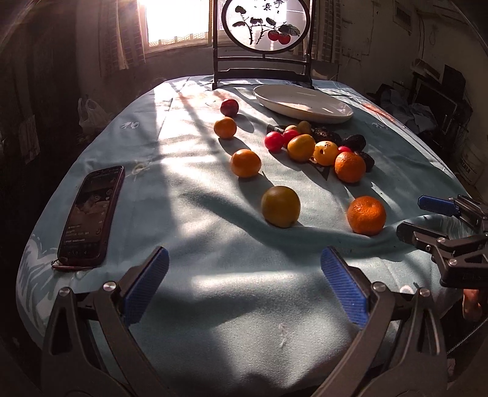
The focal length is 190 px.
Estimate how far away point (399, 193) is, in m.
0.216
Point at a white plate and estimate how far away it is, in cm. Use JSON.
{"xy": [292, 101], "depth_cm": 45.4}
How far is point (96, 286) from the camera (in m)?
0.115
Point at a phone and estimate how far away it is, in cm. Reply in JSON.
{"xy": [90, 200], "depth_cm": 18.9}
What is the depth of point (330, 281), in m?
0.094
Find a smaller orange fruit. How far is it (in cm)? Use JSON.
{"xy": [244, 162], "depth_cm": 21.6}
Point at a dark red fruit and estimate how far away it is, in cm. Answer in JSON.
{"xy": [273, 35], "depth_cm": 47.3}
